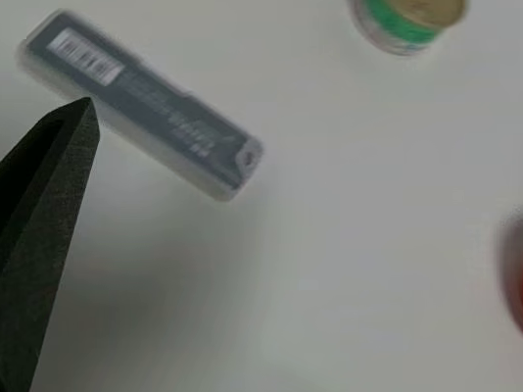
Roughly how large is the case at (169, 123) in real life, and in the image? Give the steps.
True span ≈ 12.7 cm
Endpoints: (32, 30), (250, 178)
Apparent span = √((250 − 32)² + (178 − 30)²) = 263 px
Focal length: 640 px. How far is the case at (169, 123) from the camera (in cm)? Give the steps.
Distance = focal length × true span / apparent span = 640 × 12.7 / 263 = 30.9 cm
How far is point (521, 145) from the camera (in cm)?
41.0
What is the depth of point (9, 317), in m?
0.080
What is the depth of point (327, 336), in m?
0.310
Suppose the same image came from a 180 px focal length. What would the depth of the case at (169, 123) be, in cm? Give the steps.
Distance = focal length × true span / apparent span = 180 × 12.7 / 263 = 8.7 cm
